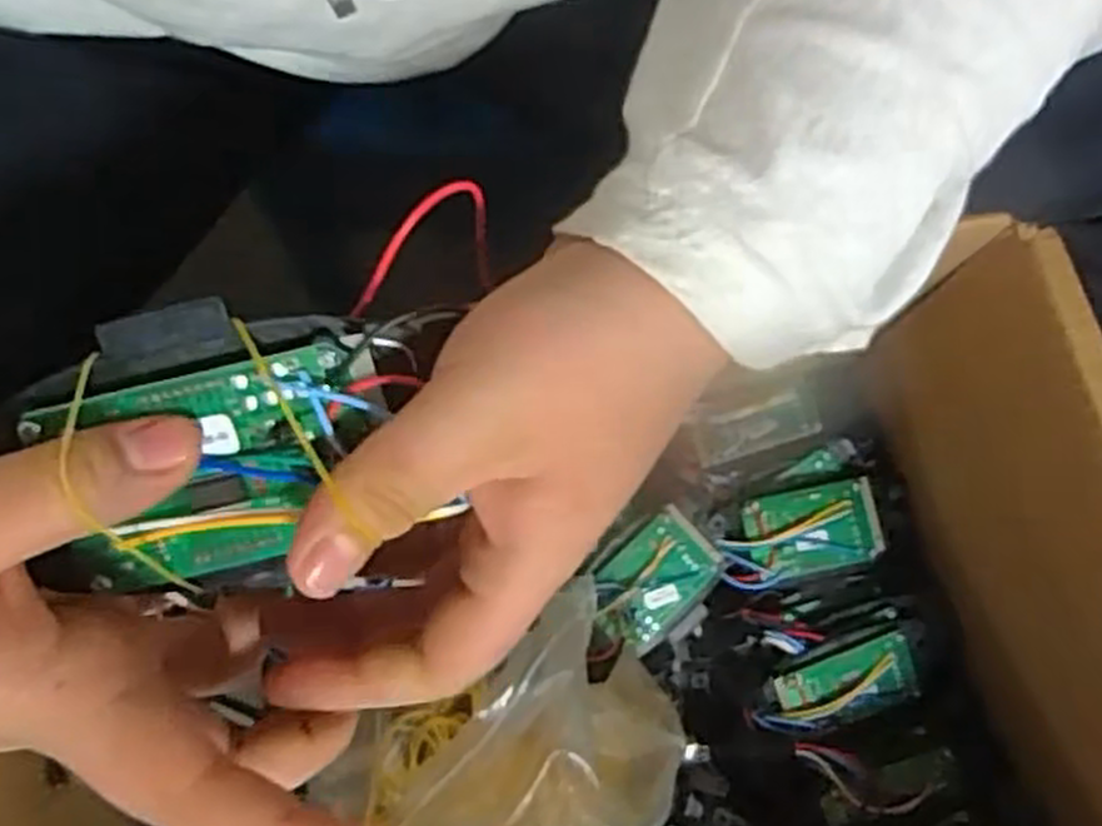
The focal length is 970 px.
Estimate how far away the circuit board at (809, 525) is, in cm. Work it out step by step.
Edge pixels: (731, 558), (882, 523)
Real size ≈ 9.6 cm
Size in pixels = sqrt((882 - 731)^2 + (558 - 523)^2) = 155 px
Depth = focal length * real size / size in pixels = 970 * 9.6 / 155 = 60.1 cm
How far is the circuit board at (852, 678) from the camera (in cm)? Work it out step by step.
Edge pixels: (767, 713), (918, 665)
Real size ≈ 9.4 cm
Size in pixels = sqrt((918 - 767)^2 + (713 - 665)^2) = 158 px
Depth = focal length * real size / size in pixels = 970 * 9.4 / 158 = 57.7 cm
